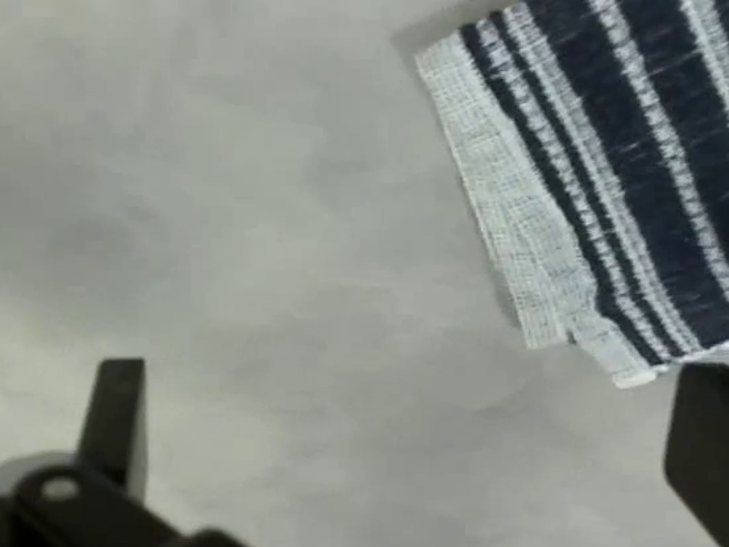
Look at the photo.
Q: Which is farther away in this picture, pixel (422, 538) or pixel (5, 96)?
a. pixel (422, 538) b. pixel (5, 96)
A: a
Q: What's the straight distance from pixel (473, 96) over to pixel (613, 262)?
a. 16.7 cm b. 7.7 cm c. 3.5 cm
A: b
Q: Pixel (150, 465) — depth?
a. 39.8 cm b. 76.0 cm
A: a
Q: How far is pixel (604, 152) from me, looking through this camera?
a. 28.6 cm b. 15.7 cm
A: a
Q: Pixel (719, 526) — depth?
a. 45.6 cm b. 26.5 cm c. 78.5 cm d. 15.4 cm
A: d
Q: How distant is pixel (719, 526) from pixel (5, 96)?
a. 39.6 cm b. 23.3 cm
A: b
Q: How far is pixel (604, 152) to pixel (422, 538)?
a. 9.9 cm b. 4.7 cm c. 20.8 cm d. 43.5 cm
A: c
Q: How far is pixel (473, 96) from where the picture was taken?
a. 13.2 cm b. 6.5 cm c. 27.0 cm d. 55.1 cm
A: c
